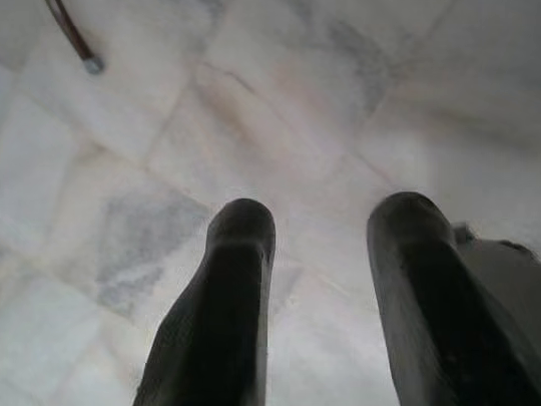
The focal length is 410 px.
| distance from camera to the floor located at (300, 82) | 561 mm |
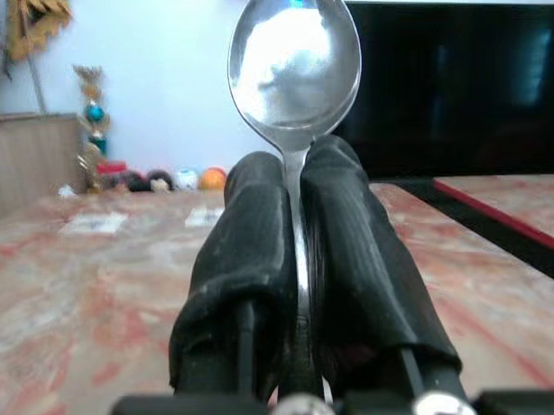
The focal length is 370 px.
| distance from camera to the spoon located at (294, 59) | 108 mm |
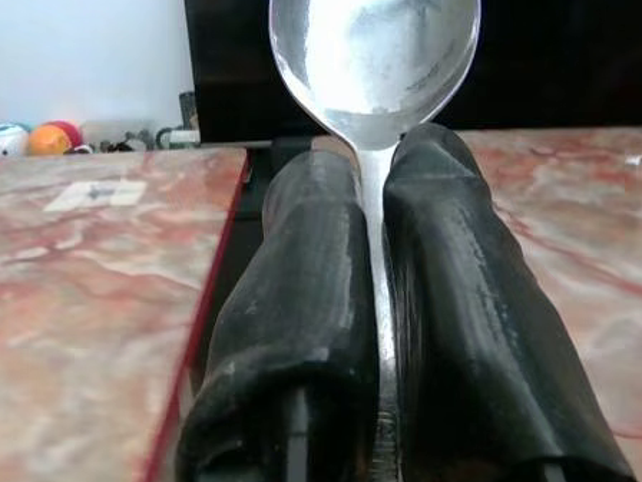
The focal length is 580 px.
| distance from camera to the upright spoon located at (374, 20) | 108 mm |
